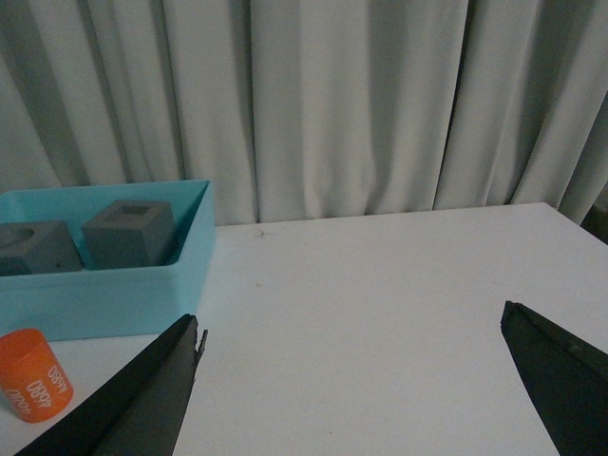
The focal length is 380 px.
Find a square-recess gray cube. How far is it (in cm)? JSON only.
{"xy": [131, 233], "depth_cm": 50.7}
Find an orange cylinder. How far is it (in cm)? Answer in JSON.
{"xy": [34, 384], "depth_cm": 34.4}
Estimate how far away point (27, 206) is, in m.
0.602
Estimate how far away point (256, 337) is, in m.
0.458
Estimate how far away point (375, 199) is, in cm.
70.8
